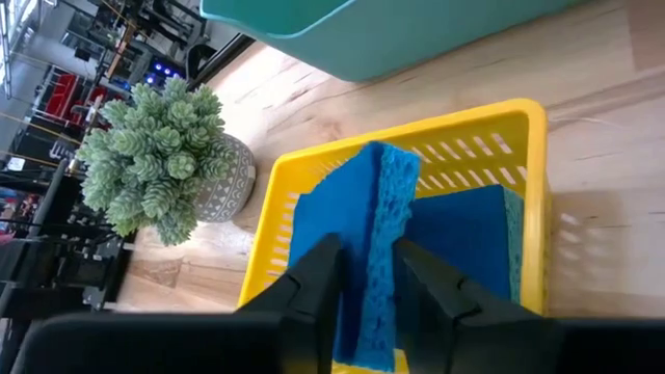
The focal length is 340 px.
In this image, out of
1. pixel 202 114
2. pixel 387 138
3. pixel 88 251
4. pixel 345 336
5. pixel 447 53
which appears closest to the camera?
pixel 345 336

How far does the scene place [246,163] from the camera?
0.331m

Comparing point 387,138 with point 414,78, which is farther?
point 414,78

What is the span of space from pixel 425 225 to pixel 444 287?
67mm

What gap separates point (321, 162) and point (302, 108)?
0.499ft

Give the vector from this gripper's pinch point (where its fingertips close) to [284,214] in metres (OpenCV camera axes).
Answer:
(-0.041, -0.002, 0.104)

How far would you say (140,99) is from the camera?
0.960 ft

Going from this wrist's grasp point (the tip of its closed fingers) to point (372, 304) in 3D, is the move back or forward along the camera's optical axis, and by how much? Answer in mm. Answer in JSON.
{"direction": "back", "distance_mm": 19}

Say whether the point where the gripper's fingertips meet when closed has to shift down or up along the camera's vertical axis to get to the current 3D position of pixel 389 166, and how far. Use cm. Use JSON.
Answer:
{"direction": "up", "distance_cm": 2.5}

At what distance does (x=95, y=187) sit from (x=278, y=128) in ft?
0.567

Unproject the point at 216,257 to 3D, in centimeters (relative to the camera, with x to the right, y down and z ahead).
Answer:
(-12.7, 7.5, 37.1)

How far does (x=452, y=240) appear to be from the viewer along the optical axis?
0.406 feet

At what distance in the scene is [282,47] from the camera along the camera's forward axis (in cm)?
22.7

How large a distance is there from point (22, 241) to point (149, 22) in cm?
515.2

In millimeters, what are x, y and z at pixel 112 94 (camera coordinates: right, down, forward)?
(-3613, -1557, 5519)

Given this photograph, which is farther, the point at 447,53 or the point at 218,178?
the point at 218,178

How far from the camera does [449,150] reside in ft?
0.464

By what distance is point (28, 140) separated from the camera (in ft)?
17.382

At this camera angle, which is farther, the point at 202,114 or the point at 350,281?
the point at 202,114

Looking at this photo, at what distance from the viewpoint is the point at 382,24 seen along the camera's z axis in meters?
0.189

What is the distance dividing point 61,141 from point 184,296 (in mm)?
6694

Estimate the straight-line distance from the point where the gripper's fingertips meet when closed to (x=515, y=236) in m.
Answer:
0.052

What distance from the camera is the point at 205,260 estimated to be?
391 mm

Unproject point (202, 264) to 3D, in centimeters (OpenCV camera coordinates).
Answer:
(-15.2, 8.8, 39.3)

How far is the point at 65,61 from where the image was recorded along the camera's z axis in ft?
15.780

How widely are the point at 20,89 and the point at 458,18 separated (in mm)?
6634

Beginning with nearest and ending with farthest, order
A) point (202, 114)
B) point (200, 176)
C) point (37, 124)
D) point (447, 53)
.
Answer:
point (447, 53) → point (200, 176) → point (202, 114) → point (37, 124)
